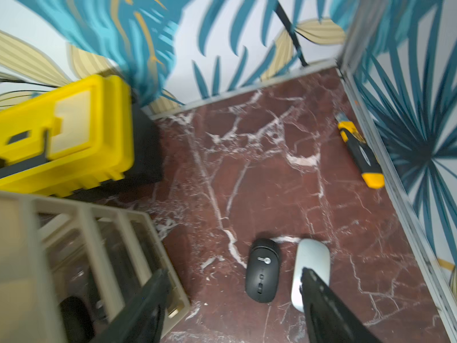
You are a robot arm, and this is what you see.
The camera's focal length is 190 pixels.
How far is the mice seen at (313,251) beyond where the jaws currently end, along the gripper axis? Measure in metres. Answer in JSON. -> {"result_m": 0.181}
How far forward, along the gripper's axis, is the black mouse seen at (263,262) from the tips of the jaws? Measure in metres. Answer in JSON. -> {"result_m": 0.172}
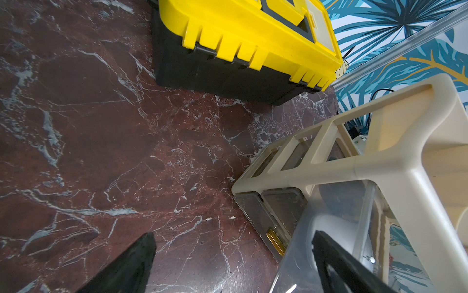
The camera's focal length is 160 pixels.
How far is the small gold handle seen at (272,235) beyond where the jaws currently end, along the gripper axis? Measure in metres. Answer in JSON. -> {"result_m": 0.121}
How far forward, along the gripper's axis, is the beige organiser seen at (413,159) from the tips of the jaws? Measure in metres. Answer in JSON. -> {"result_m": 0.042}
